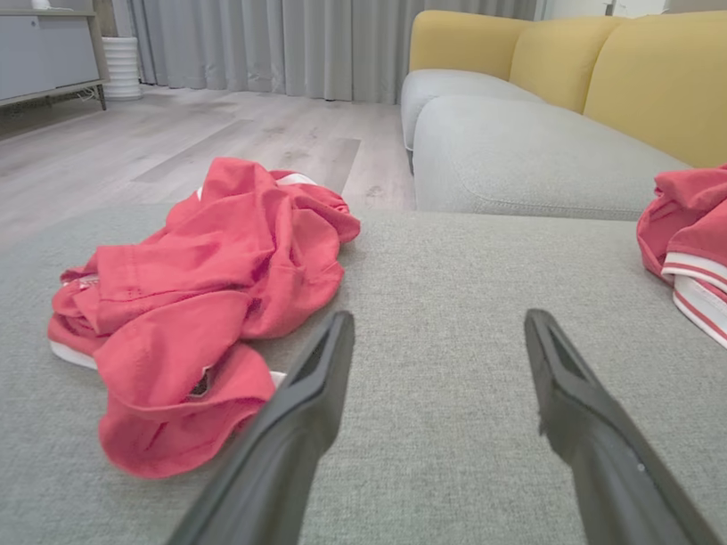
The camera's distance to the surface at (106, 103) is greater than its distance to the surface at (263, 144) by 2.3 feet.
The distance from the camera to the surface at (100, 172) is 5.8 feet.
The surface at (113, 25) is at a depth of 10.0 feet.
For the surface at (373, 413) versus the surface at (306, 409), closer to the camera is the surface at (306, 409).
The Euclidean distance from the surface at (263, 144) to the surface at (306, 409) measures 7.5 feet.
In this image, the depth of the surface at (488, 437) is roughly 0.6 feet.
